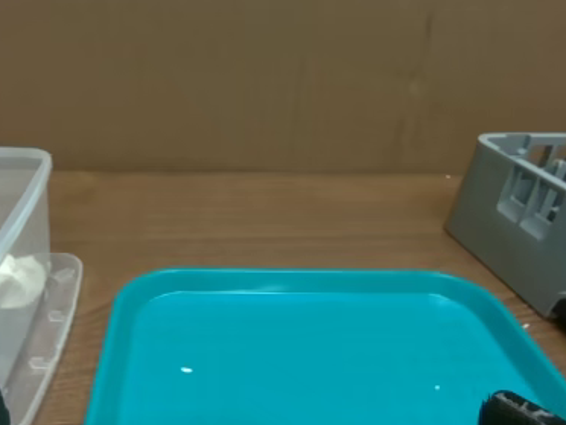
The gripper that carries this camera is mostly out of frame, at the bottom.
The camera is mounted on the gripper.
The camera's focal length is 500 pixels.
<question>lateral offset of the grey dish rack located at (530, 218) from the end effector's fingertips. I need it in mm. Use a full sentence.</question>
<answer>The left/right gap between the gripper fingers and the grey dish rack located at (530, 218) measures 248 millimeters to the right.</answer>
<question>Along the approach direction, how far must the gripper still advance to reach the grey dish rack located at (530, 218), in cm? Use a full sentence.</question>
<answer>Ignoring sideways offset, the grey dish rack located at (530, 218) is ahead of the fingertips along the gripper's axis by 32.4 centimeters.</answer>
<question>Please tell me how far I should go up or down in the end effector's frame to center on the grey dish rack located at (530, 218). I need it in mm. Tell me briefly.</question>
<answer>The gripper should go 104 millimeters down.</answer>
